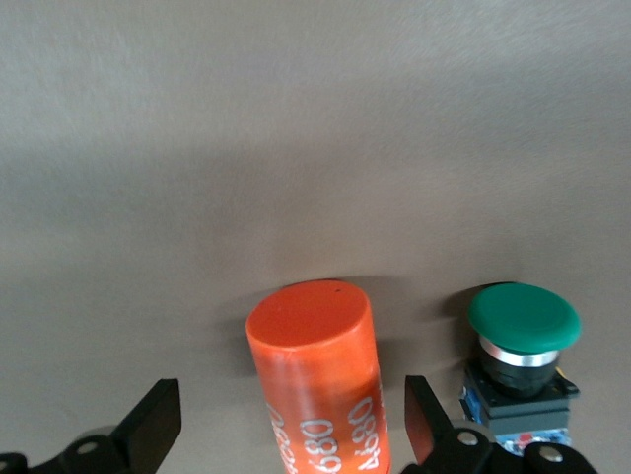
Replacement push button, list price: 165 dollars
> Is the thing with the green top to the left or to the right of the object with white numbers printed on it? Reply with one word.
Right
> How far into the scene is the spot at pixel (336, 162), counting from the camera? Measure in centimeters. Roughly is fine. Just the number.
14
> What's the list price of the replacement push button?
The list price is 165 dollars.
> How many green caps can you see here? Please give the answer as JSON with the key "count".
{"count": 1}
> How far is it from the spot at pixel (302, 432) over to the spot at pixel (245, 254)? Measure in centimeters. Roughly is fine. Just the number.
7
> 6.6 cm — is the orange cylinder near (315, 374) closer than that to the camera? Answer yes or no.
no
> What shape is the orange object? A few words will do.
An upright cylinder
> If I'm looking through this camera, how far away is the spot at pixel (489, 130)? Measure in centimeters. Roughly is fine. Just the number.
14
